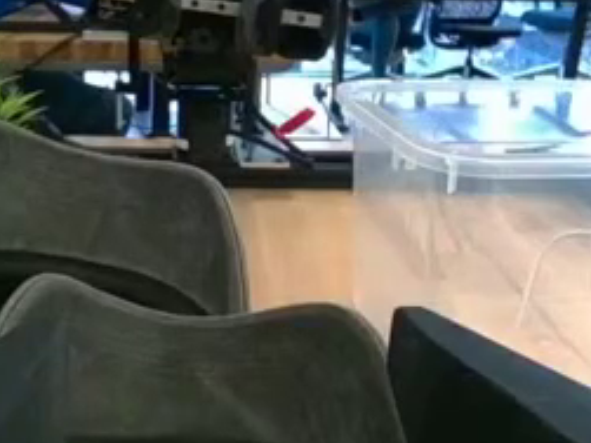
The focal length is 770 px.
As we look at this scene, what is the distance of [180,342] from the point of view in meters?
0.296

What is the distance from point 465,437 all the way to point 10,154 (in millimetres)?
337

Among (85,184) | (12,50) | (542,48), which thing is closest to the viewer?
(85,184)

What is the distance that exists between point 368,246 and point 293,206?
23.1 cm

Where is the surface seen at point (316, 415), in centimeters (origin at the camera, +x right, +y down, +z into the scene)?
(0.7, 7.2, 28.7)

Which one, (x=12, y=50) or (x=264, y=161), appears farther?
(x=12, y=50)

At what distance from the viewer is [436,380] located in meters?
0.095

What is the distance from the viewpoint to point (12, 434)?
7.3cm

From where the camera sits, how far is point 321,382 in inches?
11.38

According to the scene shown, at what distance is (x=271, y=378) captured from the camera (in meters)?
0.293

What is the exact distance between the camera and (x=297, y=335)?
0.293 metres

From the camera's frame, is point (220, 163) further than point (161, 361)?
Yes

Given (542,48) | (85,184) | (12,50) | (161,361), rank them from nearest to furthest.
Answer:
(161,361) → (85,184) → (12,50) → (542,48)

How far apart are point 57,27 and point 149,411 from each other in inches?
68.43

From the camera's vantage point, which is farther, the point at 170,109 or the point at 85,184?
the point at 170,109

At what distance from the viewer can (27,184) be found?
379 mm

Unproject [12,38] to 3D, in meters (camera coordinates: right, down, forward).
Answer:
(-0.671, -0.435, 1.740)

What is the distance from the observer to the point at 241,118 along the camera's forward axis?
77.7cm

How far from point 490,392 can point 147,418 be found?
227mm

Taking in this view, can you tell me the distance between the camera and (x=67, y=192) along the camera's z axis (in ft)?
1.262

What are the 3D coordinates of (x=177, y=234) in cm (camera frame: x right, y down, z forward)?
(-6.1, 0.7, 38.6)

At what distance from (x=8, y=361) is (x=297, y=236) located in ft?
1.855

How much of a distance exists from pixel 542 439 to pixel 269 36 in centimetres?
54.6
